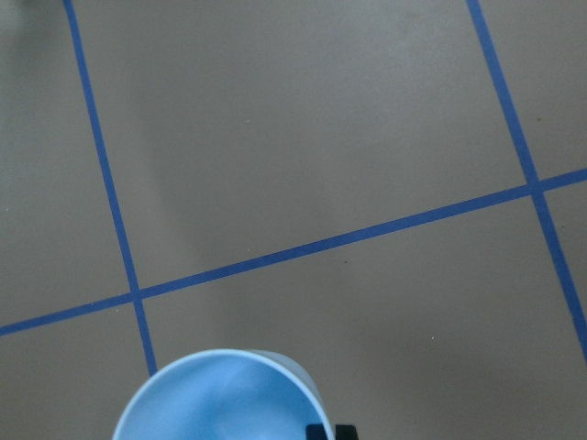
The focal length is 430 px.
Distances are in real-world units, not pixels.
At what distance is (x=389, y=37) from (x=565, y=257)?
0.251 meters

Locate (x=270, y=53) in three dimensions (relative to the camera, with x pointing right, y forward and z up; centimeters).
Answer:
(-2.2, 42.4, 16.6)

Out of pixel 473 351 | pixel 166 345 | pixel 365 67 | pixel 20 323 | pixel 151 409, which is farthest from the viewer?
pixel 20 323

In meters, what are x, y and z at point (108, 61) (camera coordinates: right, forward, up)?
(-0.200, 0.461, 0.172)

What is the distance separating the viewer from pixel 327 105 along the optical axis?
409 mm

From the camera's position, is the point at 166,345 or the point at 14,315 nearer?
the point at 166,345

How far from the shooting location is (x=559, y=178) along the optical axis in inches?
14.35

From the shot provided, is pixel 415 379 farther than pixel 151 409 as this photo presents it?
Yes

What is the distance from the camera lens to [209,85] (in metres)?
0.435

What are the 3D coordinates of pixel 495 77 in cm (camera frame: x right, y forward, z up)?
(18.2, 37.9, 12.7)

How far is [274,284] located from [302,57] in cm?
22.4

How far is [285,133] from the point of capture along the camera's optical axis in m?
0.416

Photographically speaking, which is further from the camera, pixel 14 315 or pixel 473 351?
pixel 14 315

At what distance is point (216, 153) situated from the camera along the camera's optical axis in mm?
430

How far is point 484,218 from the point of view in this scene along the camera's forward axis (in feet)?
1.229

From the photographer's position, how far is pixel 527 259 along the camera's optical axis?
0.366m

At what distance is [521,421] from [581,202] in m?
0.193

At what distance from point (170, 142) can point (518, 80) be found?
0.336 m

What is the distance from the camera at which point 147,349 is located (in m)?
0.434

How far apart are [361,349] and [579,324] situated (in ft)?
0.600

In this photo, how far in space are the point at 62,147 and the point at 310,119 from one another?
0.908 feet

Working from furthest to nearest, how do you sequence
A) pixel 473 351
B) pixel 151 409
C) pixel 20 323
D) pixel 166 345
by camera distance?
pixel 20 323, pixel 166 345, pixel 473 351, pixel 151 409

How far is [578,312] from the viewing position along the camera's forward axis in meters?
0.356
